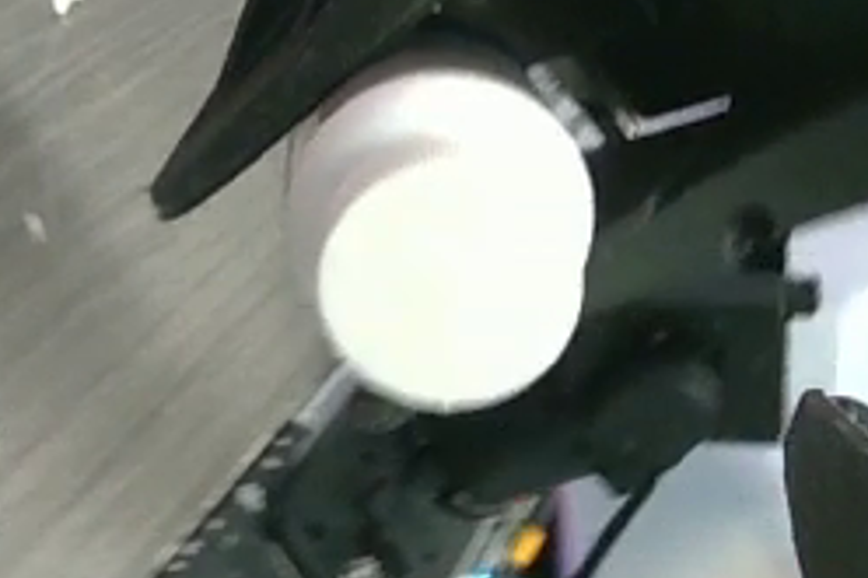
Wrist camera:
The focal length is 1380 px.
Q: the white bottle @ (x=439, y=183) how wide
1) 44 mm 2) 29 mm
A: 1
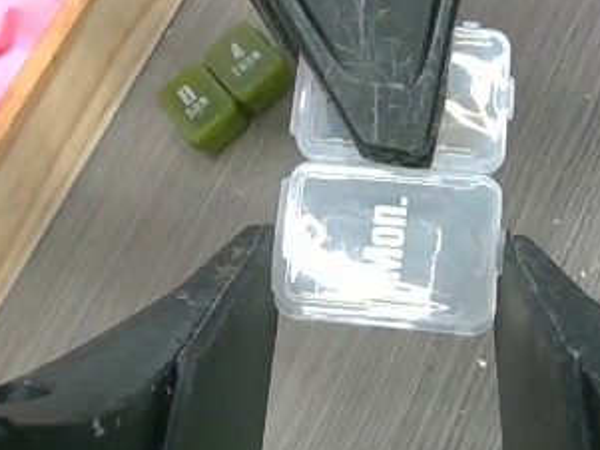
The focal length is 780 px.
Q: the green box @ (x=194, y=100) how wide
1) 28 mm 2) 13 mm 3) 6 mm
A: 1
